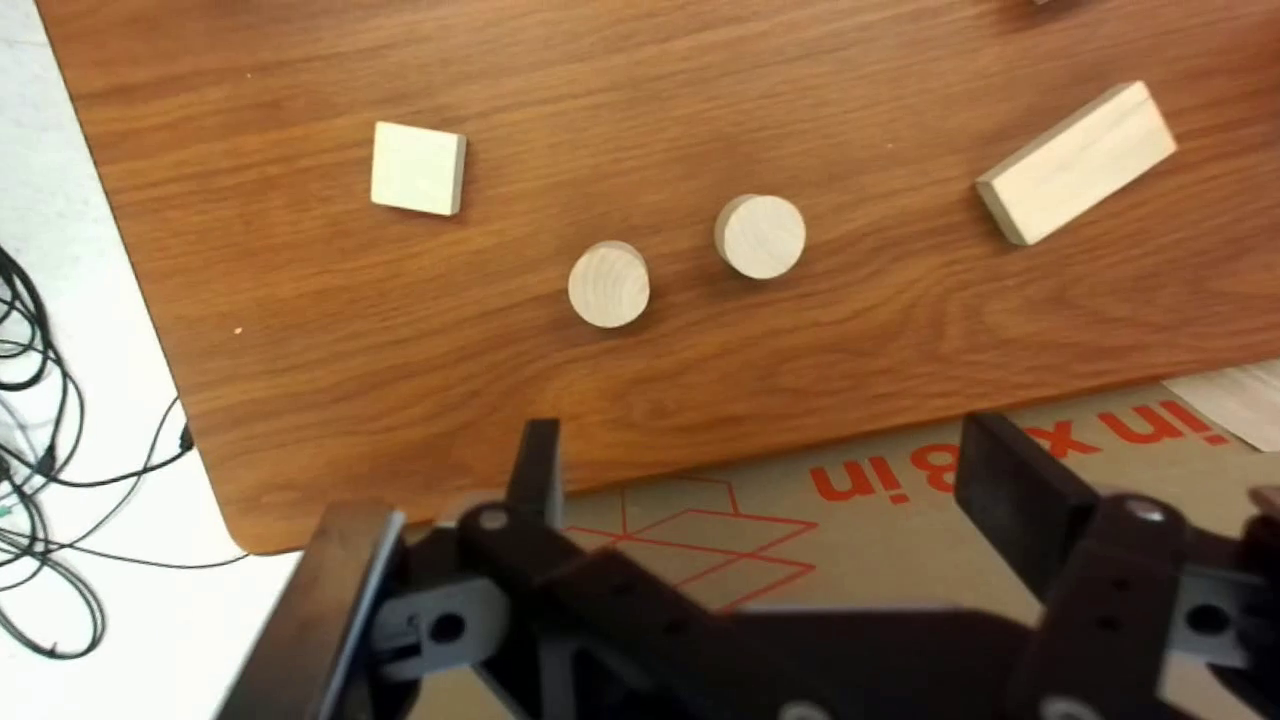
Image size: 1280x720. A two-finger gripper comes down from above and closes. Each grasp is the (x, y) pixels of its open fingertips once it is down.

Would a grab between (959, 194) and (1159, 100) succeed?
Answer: Yes

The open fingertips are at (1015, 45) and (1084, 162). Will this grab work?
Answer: No

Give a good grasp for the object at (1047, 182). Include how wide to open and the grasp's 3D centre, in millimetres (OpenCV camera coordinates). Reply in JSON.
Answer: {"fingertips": [[1030, 106], [1098, 224]], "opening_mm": 52, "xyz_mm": [157, -73, 271]}

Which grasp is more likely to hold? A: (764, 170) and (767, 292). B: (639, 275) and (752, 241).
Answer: A

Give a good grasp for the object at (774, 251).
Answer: [[727, 294], [783, 170]]

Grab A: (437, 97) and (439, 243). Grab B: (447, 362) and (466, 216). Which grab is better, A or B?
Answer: A

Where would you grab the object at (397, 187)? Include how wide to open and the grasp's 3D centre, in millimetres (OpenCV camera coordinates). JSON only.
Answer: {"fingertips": [[353, 157], [493, 181]], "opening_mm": 53, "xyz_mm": [-82, -73, 277]}

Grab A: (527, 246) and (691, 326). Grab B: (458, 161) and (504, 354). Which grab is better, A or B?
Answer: A

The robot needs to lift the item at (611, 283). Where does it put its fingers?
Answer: [[554, 249], [671, 312]]

